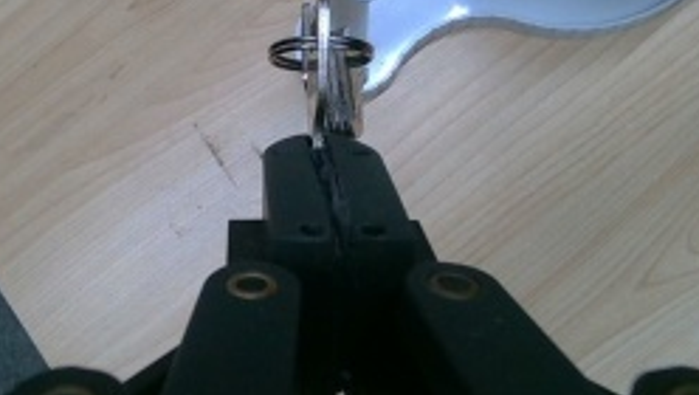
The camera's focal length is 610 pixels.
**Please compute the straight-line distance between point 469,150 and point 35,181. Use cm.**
~24.4 centimeters

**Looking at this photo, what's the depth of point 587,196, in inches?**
~13.1 inches

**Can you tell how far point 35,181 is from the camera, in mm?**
~333 millimeters

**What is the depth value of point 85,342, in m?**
~0.330 meters

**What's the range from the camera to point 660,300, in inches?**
~13.0 inches

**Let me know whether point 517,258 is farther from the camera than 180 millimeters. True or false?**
true

